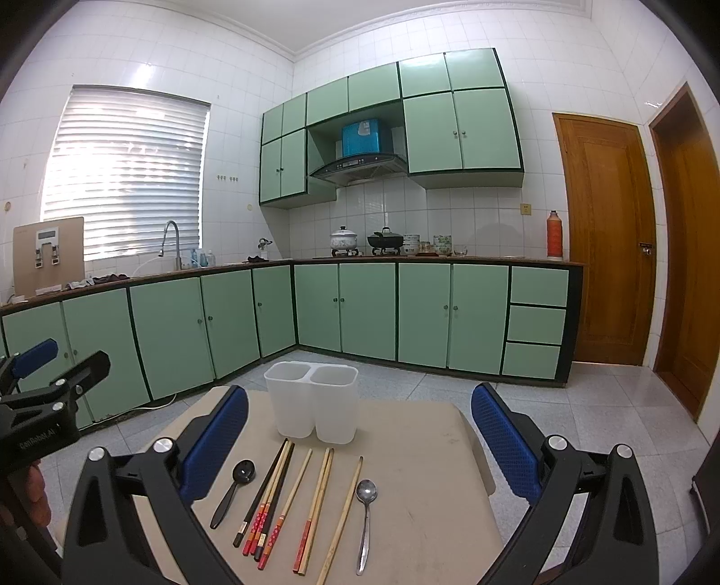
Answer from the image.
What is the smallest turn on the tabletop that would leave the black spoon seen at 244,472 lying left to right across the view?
85°
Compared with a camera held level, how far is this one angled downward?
8°
